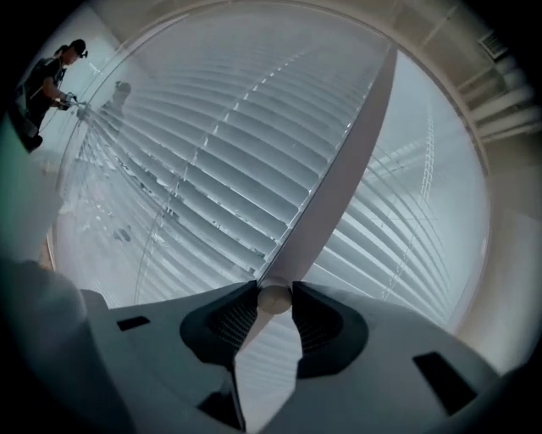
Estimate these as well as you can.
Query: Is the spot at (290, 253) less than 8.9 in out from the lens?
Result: yes
